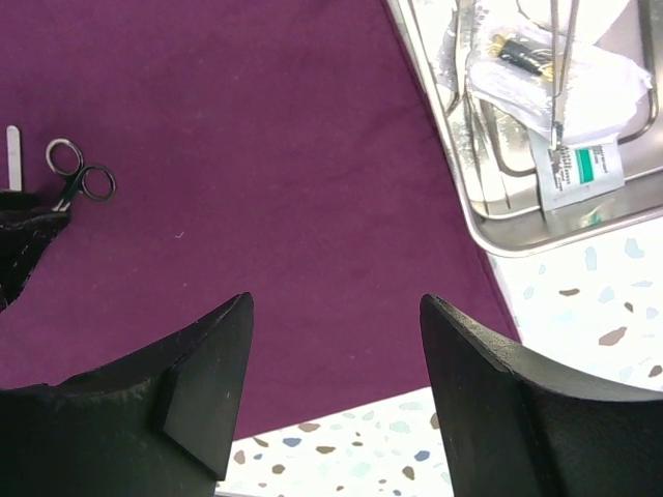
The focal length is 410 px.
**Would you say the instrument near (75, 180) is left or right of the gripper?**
Left

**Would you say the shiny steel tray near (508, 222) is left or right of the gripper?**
Right

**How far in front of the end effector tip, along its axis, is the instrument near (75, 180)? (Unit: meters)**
Roughly 0.145 m

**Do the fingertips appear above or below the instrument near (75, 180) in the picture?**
Below

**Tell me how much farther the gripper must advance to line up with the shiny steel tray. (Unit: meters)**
Roughly 0.109 m

